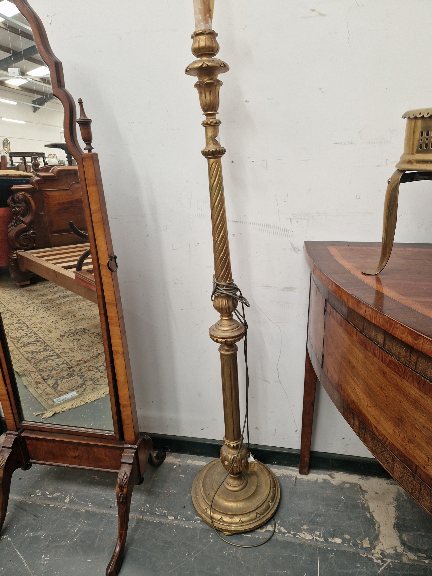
How far are the tapered table leg at pixel [307, 415] and pixel [215, 485] from each other?
Answer: ~0.44 m
Check: the circular gilt base nearer than 1 m to camera? True or false?
Answer: false
What depth would a depth sensor at the camera report for the tapered table leg at pixel [307, 415]?
Answer: ~1.74 m
Taking 4 m as the threshold, is pixel [215, 485] beyond it from the camera? True or false?
Answer: false
From where this photo was taken, how far away is pixel [163, 0]?
Answer: ~1.46 m
